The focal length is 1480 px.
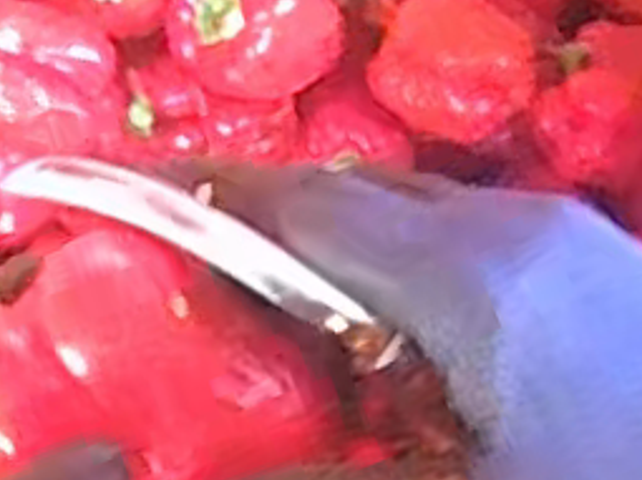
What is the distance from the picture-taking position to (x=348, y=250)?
314 mm

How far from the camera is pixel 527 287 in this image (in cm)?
30.6

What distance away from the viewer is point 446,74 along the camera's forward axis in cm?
85.0

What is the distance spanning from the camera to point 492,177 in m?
0.969

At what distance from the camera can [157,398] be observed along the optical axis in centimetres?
31.7

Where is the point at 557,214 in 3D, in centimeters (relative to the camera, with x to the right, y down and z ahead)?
(5.1, -0.6, 32.5)

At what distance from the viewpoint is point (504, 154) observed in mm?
950

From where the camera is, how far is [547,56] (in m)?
0.936

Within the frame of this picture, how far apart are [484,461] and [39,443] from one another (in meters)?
0.093

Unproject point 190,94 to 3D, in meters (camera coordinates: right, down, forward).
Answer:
(-0.075, -0.084, 0.842)

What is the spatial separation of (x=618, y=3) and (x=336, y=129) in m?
0.303

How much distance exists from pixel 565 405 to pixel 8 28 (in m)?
0.533

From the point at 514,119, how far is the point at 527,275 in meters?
0.637

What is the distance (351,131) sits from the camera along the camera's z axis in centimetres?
89.5

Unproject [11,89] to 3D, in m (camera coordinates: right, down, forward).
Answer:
(-0.165, -0.080, 0.775)

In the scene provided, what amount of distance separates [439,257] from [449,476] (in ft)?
0.143

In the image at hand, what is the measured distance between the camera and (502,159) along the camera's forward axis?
952mm

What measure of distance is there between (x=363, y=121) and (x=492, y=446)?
0.611m
